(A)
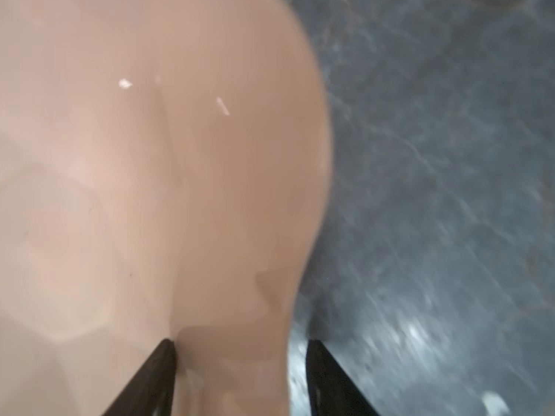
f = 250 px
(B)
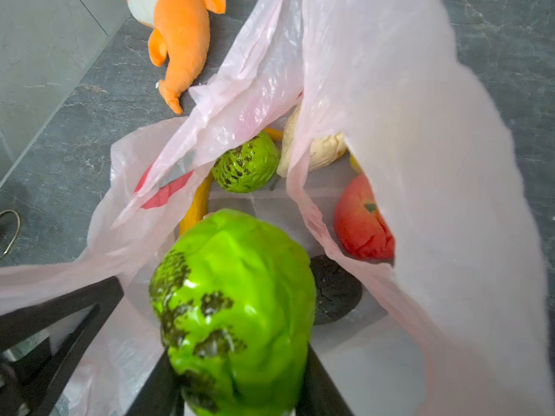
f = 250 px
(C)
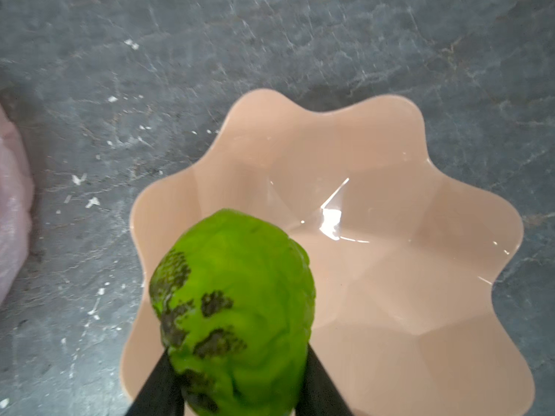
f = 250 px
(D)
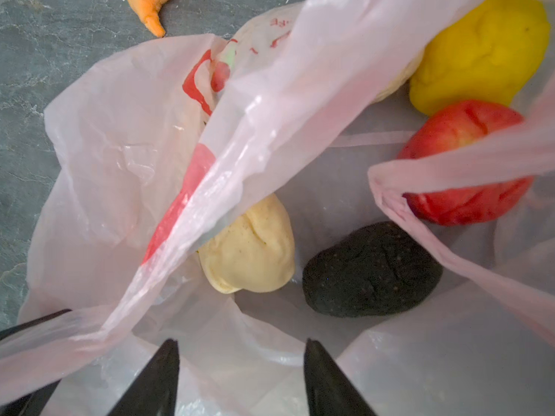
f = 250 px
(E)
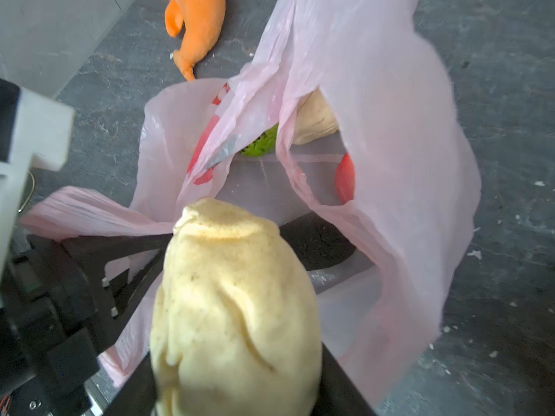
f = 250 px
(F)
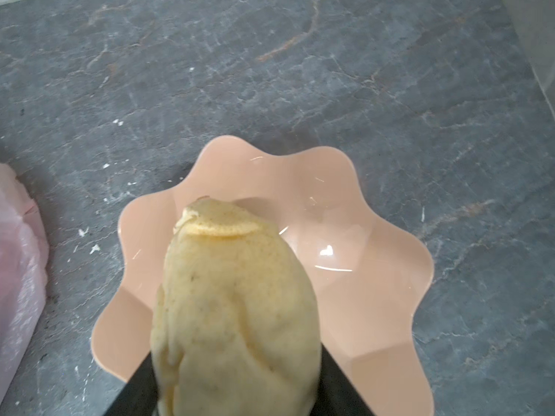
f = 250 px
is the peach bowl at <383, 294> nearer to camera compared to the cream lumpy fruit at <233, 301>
no
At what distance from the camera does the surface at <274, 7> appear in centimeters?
32.1 cm
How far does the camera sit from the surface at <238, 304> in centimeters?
6.7 cm
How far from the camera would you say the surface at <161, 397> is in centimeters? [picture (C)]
6.0 cm
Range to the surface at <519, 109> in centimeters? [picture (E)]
30.3 cm
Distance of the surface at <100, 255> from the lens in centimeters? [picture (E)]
12.5 cm
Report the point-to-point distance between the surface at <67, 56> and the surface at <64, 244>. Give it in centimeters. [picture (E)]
52.6 cm
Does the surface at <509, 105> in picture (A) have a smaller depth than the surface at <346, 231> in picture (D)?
yes
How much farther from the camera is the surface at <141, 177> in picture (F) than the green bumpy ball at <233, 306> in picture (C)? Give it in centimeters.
20.1 cm
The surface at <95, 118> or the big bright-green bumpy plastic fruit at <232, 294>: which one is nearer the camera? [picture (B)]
the big bright-green bumpy plastic fruit at <232, 294>
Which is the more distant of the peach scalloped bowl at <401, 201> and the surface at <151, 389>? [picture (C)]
the peach scalloped bowl at <401, 201>
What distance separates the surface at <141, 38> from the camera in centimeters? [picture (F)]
30.4 cm
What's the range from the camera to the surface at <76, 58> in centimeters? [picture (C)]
20.9 cm
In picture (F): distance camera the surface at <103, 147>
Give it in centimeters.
27.1 cm
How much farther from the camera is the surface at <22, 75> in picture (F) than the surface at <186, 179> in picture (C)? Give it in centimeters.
12.4 cm
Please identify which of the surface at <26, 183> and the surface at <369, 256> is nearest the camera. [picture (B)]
the surface at <369, 256>
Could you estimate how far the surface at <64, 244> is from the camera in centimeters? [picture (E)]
11.7 cm
